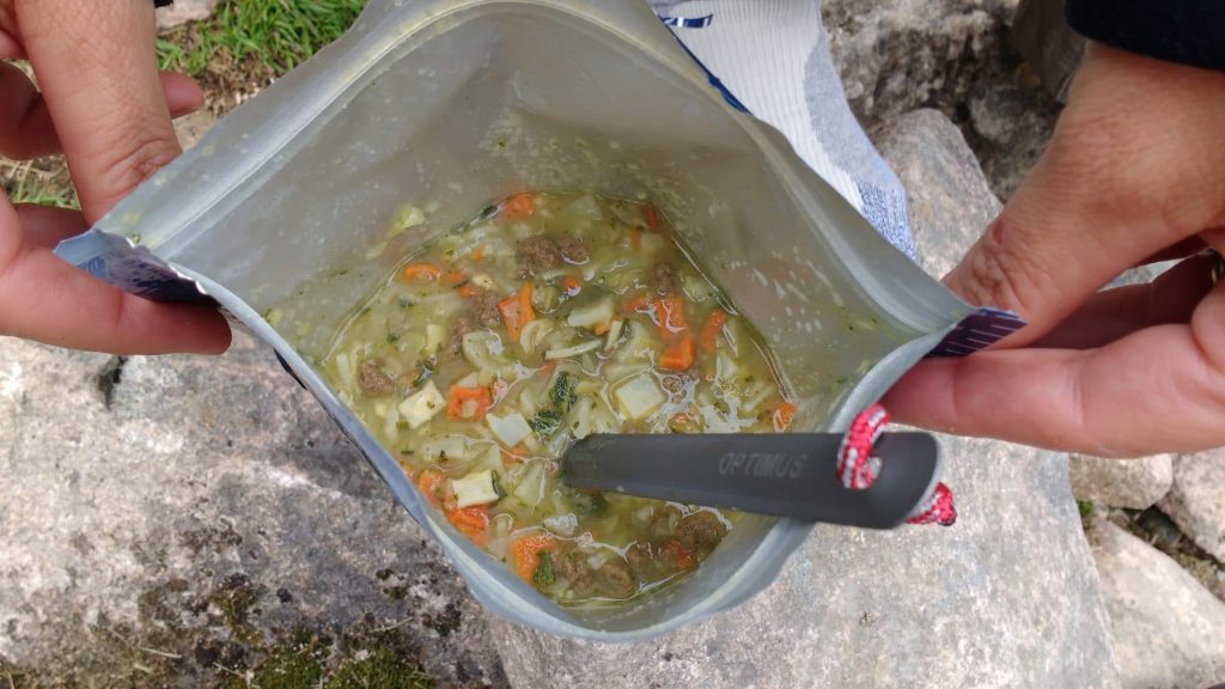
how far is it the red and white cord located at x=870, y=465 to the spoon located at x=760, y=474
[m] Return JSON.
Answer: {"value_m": 0.026}
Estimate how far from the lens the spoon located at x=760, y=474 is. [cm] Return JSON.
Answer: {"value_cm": 26.9}
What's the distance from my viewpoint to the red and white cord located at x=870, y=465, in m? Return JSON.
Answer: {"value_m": 0.250}
